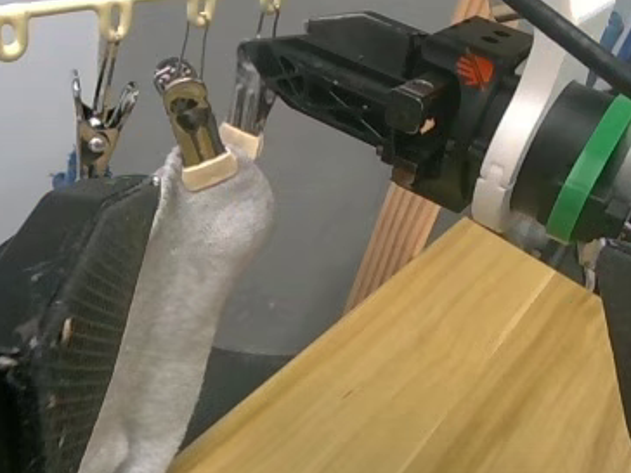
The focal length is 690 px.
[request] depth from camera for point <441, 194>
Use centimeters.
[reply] 22.4 centimeters
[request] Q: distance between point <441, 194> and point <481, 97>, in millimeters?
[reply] 36 millimeters
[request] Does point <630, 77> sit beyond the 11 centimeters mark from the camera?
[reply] Yes
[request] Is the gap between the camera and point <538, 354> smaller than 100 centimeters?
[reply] Yes
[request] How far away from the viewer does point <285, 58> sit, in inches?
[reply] 8.7 inches
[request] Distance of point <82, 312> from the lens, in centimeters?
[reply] 7.1 centimeters
